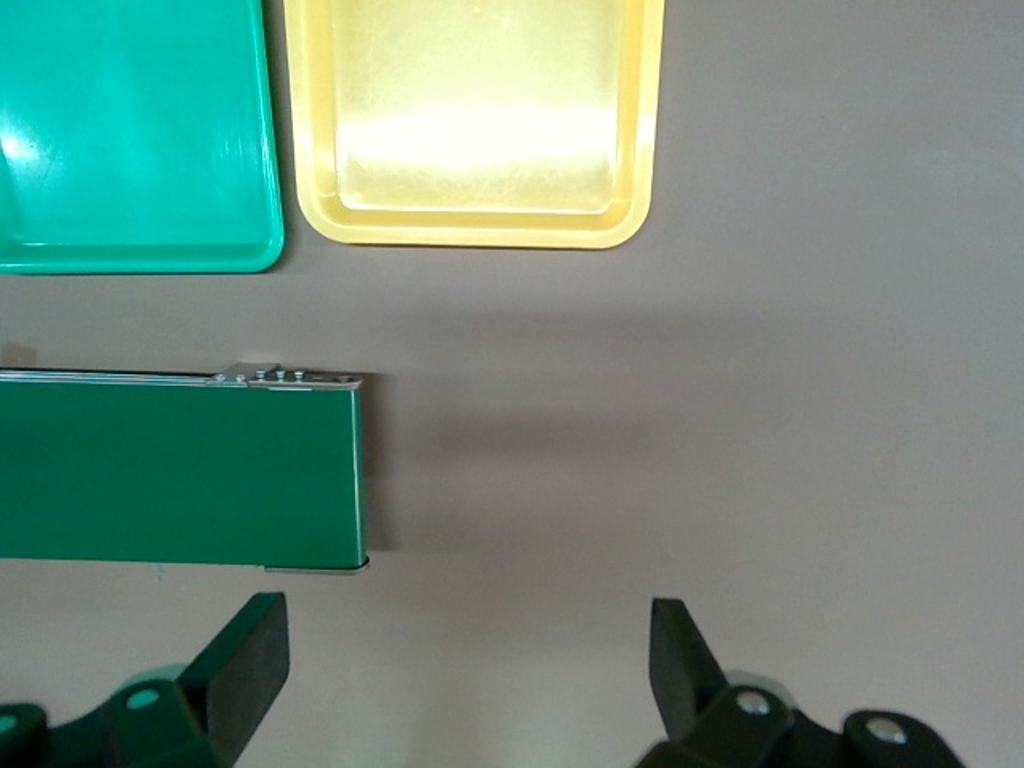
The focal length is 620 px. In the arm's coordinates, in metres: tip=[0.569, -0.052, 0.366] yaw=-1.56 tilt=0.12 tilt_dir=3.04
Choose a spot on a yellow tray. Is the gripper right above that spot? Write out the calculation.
Yellow tray: pixel (456, 120)
Where the gripper would land: (504, 357)
Gap right in the image ~ -0.033 m
Gap up in the image ~ 0.185 m
Image right, in the arm's axes = (cos(yaw), sin(yaw)) = (cos(-1.56), sin(-1.56)) = (0.011, -1.000)
Image up, in the arm's axes = (-sin(yaw), cos(yaw)) = (1.000, 0.011)
Move = gap right * image right + gap up * image up = -0.033 * (0.011, -1.000) + 0.185 * (1.000, 0.011) = (0.185, 0.035) m
New position = tip + move = (0.569, -0.052) + (0.185, 0.035) = (0.754, -0.017) m
Distance to move = sqrt(0.185**2 + 0.035**2) = 0.188 m
Lined up (within 0.02 m)? 0.188 >= 0.02, so no
